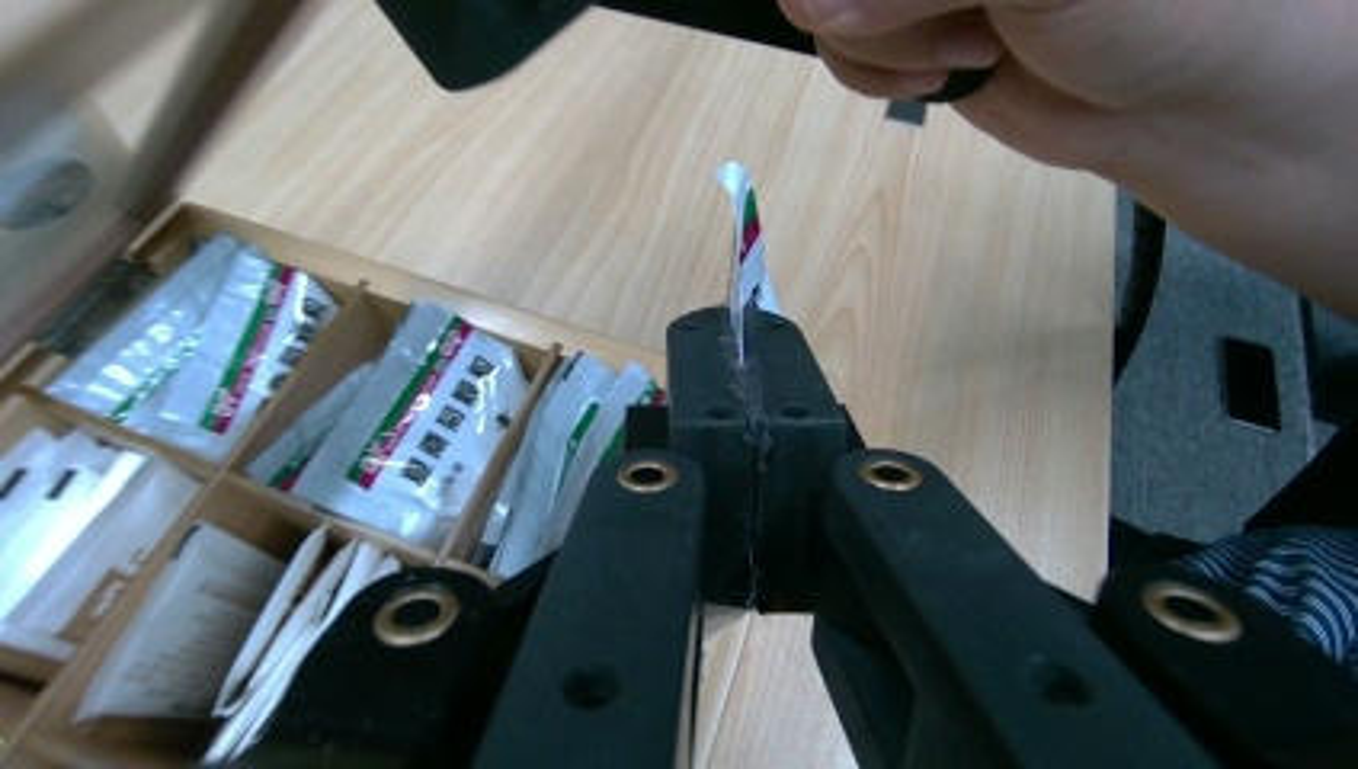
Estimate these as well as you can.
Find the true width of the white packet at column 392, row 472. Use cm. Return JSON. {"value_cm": 4.1}
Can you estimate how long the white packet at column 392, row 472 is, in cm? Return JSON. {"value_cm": 6.5}
